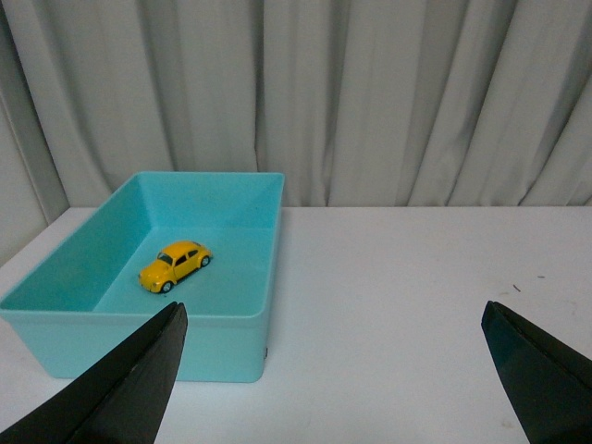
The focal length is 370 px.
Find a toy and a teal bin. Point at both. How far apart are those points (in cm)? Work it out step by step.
Toy: pixel (181, 258), depth ≈ 46.9 cm
Teal bin: pixel (79, 304), depth ≈ 42.1 cm
Offset in the image plane ≈ 11.5 cm
Depth offset = 46.9 − 42.1 = 4.8 cm
Distance = √(offset in the image plane² + depth offset²) = √(11.5² + 4.8²) = 12.5 cm
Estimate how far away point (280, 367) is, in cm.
38.2
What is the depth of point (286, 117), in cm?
57.4
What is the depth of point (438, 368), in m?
0.383
